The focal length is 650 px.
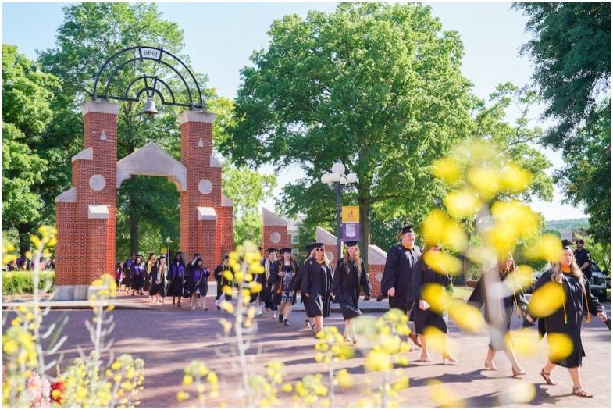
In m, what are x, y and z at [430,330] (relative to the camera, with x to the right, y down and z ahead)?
(1.82, 1.85, 9.47)

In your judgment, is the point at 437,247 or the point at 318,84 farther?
the point at 318,84

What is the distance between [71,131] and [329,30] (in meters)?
14.8

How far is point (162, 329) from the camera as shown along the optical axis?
13.9 m

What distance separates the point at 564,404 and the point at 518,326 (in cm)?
837

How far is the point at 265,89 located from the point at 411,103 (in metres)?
6.54

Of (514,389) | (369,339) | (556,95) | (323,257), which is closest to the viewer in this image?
(369,339)

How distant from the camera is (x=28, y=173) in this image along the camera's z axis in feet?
99.9

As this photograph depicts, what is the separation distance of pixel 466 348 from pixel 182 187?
16733 millimetres

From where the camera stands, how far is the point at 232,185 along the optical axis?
4956 cm

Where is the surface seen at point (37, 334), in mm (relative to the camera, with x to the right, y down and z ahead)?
(-1623, 781, 3887)

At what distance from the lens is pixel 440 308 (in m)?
9.36

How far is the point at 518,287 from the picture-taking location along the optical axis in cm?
892

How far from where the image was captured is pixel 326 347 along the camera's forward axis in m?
3.93

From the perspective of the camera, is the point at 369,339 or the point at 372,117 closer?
the point at 369,339

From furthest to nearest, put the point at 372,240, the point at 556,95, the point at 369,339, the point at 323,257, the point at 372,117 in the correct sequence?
the point at 372,240 > the point at 372,117 > the point at 556,95 > the point at 323,257 > the point at 369,339

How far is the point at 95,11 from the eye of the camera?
116ft

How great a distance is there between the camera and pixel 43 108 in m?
31.8

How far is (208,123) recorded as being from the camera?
2602 cm

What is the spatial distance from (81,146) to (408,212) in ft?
59.7

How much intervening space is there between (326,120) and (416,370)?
19050 mm

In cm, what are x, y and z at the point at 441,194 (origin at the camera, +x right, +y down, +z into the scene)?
(611, -46, 2920)

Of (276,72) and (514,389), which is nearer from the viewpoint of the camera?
(514,389)
